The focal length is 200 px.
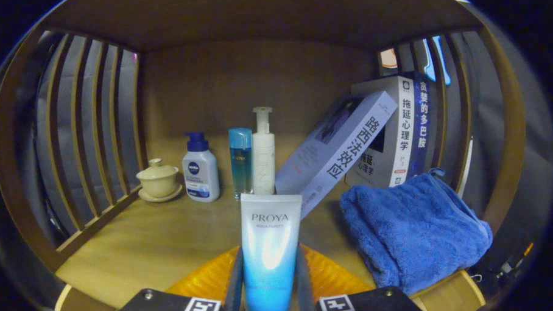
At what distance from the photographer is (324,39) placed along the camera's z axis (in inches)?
14.14

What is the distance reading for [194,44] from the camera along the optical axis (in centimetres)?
34.8

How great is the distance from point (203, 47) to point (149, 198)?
372mm

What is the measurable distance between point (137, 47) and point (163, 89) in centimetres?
14.0

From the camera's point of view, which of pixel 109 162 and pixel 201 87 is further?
pixel 201 87

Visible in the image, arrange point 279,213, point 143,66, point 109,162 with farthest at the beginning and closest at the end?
point 143,66 > point 109,162 > point 279,213

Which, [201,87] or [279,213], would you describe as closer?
[279,213]

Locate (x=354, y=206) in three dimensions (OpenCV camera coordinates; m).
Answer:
(0.098, 0.071, 0.227)

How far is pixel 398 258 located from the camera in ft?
0.409

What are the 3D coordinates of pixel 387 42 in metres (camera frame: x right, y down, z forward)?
(0.233, -0.282, 0.306)

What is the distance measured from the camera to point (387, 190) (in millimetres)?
240

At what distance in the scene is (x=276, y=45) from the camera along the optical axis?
14.54 inches

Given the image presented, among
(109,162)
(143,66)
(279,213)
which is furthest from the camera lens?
(143,66)

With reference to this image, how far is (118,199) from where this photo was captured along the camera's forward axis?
27.0 cm

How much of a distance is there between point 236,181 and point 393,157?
0.266 meters

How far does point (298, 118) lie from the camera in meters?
0.409

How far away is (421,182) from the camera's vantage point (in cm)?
23.3

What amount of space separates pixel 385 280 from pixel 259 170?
279 mm

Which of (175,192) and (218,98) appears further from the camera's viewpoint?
(218,98)

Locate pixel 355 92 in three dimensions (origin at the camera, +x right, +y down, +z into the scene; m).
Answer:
(0.160, -0.150, 0.366)

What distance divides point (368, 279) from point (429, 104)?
0.298 meters

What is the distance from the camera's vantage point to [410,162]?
0.859 feet

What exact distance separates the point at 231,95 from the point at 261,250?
353 millimetres
